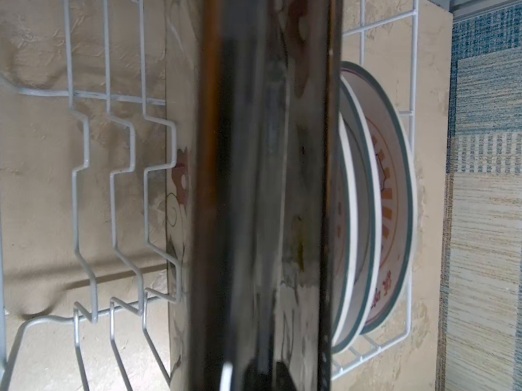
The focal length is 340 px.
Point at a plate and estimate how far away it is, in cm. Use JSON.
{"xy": [393, 164], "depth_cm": 19.1}
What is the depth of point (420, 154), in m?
0.55
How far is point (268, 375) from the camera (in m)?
0.07
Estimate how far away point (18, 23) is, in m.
0.23
